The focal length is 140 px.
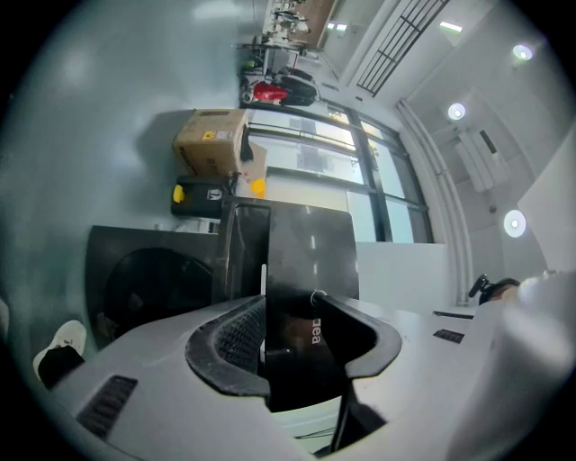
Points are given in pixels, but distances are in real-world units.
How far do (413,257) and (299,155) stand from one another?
2409mm

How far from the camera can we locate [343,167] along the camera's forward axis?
7.132 ft

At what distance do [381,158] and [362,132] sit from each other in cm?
74.1

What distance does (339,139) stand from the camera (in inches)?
93.66

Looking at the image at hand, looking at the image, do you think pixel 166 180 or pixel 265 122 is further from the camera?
pixel 265 122

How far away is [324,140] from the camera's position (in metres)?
2.181

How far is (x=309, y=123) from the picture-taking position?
228.2cm

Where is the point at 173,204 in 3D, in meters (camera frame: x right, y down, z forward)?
(-0.859, -0.169, 0.818)

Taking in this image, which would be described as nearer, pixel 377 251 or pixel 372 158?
pixel 377 251

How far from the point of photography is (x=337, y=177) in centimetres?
206.1

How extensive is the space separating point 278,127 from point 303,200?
4.493 ft

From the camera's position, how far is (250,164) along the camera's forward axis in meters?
1.176

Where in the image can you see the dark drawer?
(311,253)

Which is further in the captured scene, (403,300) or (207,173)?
(403,300)

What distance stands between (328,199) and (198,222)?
168.8 cm

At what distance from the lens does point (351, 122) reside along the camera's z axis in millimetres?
2704

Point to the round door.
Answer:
[134,288]

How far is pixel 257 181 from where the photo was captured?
1.056 meters

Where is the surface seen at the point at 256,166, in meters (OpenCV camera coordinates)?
(-0.316, -0.588, 1.216)
